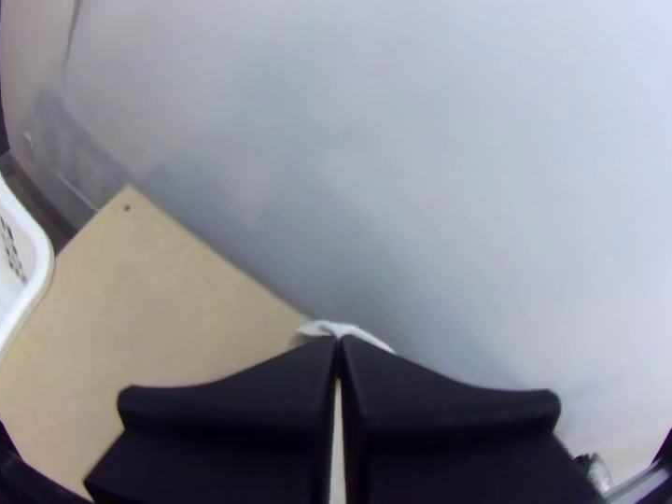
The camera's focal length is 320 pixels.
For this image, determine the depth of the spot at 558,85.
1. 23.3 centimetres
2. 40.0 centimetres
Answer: 1.
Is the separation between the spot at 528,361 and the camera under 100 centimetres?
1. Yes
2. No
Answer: 1.
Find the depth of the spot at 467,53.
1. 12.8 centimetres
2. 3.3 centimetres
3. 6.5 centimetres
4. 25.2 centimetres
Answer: 4.
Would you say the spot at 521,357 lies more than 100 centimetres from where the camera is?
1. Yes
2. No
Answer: 2.
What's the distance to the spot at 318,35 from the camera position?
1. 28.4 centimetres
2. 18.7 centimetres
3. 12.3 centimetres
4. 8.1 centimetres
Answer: 1.
